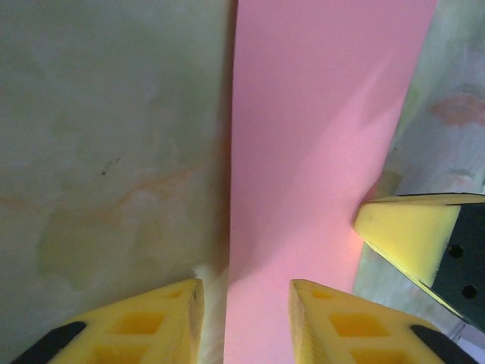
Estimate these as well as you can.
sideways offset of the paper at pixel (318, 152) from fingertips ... 2.8 cm to the right
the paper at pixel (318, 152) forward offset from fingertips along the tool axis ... 3.8 cm
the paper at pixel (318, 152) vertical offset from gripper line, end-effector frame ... 2.6 cm up
